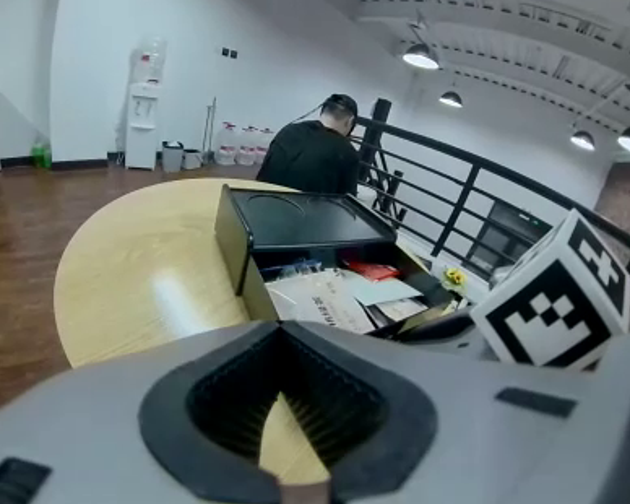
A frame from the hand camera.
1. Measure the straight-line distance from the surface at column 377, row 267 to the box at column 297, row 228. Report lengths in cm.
13 centimetres
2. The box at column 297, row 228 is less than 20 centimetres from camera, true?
No
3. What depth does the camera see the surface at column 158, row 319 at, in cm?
22 centimetres
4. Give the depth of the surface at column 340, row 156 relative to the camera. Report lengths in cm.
107 centimetres
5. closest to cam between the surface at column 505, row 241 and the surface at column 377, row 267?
The surface at column 377, row 267
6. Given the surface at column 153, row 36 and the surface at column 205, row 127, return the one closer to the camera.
The surface at column 153, row 36
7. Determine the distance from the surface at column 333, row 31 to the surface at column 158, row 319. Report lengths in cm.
424 centimetres
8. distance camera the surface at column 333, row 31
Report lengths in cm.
279 centimetres
